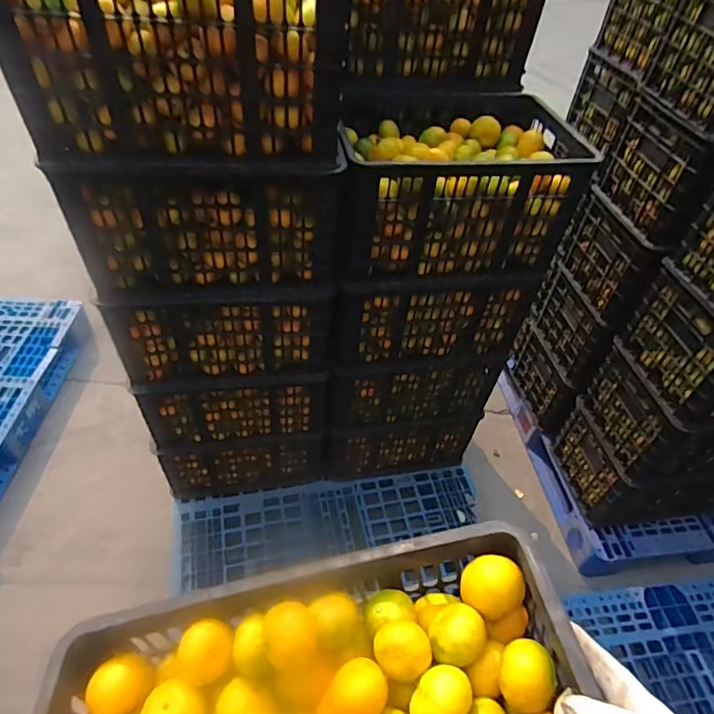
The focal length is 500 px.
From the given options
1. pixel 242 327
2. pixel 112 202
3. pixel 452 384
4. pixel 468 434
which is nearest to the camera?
pixel 112 202

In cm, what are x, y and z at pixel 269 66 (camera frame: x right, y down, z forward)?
(-12.9, -42.7, 73.0)

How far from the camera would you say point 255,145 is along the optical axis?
2.683ft

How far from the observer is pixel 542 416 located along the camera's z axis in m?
1.95

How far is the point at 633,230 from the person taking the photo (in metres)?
1.36

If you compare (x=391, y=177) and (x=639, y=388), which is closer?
(x=391, y=177)

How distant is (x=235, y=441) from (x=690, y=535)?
1.58 m

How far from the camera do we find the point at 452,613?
486 mm

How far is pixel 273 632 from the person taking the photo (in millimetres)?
476

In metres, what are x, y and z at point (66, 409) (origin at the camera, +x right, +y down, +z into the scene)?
(-1.246, 0.224, 2.122)

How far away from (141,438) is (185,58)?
1641mm

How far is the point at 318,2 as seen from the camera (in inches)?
26.39

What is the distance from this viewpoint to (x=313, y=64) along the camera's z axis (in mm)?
735

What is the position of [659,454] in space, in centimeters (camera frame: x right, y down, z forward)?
(83.1, 26.8, 136.3)

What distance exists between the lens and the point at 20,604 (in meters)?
1.61

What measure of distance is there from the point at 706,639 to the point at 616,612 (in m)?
0.27

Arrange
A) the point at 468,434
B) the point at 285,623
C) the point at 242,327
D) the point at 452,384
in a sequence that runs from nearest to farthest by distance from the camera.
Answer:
the point at 285,623 < the point at 242,327 < the point at 452,384 < the point at 468,434

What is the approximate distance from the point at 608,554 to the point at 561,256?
3.334 feet

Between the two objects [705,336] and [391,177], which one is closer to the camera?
[391,177]

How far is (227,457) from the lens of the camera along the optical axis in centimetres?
154.9

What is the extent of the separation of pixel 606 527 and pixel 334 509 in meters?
0.92

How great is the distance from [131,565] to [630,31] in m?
2.36

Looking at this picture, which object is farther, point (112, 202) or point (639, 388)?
point (639, 388)
